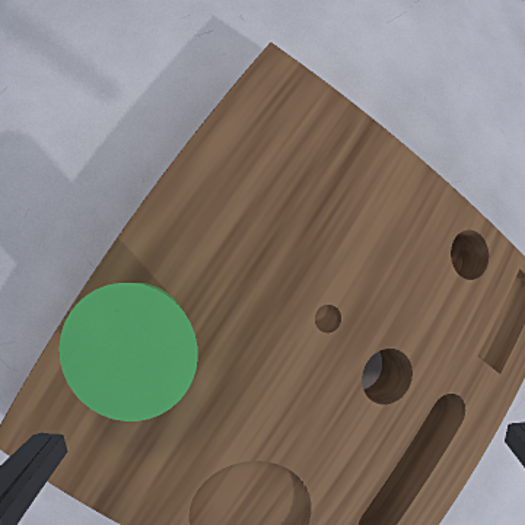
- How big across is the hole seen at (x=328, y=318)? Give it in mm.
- about 10 millimeters
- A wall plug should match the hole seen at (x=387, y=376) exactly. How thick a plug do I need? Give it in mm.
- about 22 millimeters
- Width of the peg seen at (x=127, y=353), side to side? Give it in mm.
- about 35 millimeters
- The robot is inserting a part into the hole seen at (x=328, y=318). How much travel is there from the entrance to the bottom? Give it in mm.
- about 5 millimeters
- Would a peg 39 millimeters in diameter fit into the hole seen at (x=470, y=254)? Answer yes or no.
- no
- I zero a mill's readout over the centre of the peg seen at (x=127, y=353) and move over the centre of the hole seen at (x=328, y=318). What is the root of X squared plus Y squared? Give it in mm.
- about 66 millimeters
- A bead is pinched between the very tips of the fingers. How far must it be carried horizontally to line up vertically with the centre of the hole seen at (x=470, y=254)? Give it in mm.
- about 108 millimeters
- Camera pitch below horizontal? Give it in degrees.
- about 77°
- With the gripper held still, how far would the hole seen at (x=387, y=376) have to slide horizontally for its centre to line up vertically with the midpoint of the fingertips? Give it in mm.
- about 59 millimeters
